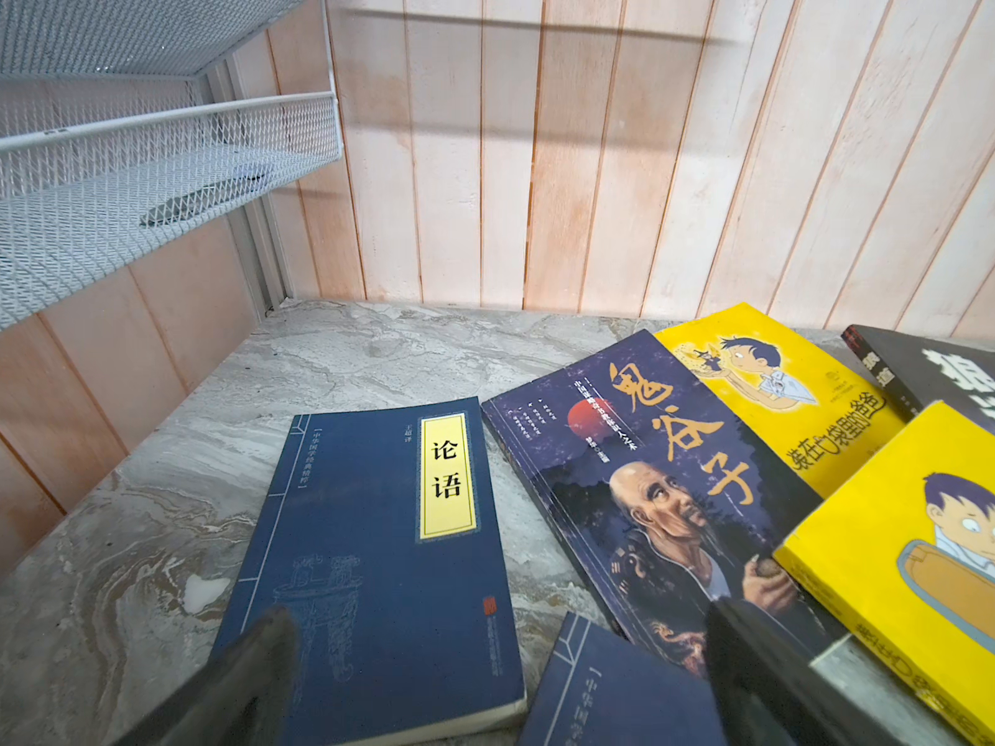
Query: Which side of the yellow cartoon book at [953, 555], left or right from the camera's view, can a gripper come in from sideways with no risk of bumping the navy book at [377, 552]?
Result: right
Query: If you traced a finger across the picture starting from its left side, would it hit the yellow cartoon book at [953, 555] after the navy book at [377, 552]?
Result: yes
